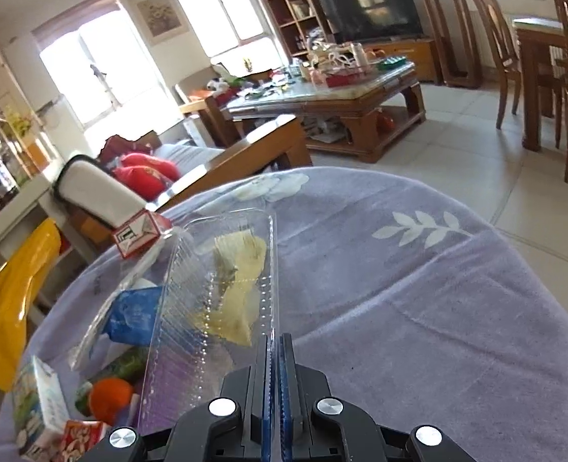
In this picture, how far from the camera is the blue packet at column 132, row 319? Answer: About 0.6 feet.
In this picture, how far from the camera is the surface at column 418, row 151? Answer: About 5.7 feet.
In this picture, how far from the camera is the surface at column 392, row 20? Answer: About 8.8 feet.
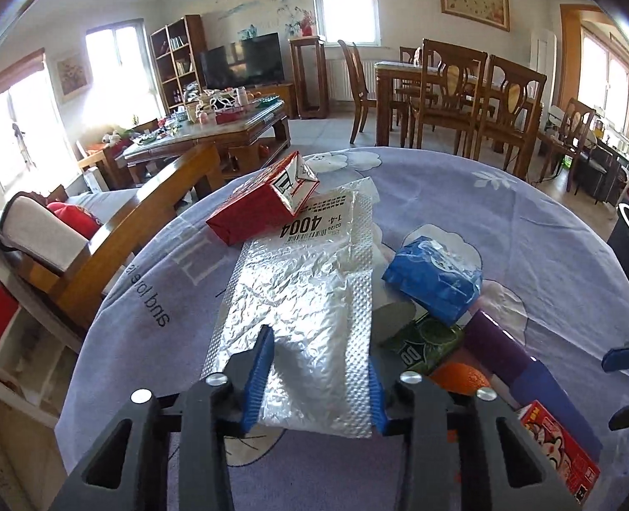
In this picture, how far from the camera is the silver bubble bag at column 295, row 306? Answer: About 0.4 feet.
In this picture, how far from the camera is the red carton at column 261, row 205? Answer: About 0.6 feet.
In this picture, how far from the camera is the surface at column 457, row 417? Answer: About 0.2 feet.
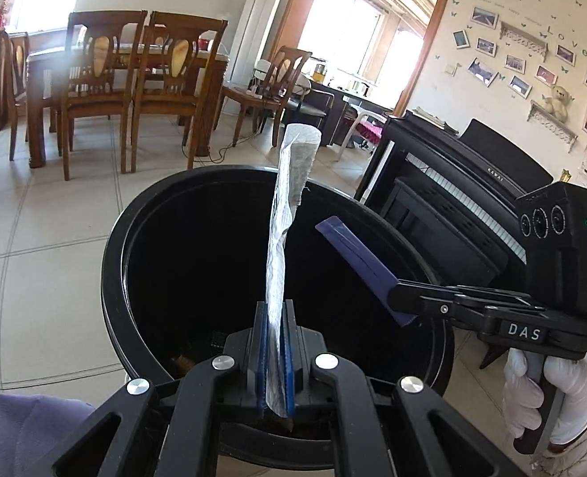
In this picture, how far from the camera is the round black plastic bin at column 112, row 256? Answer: About 0.4 feet.
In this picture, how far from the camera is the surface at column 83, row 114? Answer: About 3.7 feet.
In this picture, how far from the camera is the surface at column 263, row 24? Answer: About 8.5 feet.
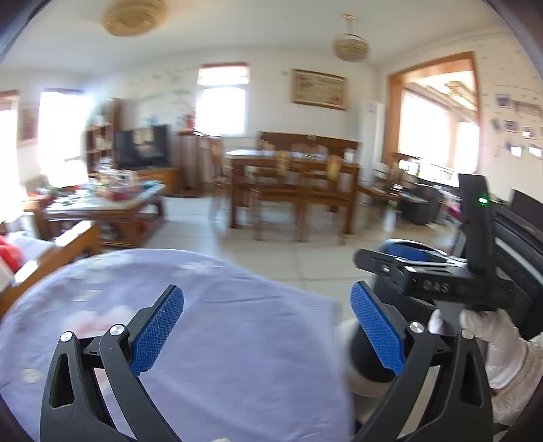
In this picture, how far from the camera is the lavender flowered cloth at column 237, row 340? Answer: About 0.7 feet.
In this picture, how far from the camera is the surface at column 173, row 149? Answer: About 10.2 feet.
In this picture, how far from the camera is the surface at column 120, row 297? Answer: About 0.8 feet.
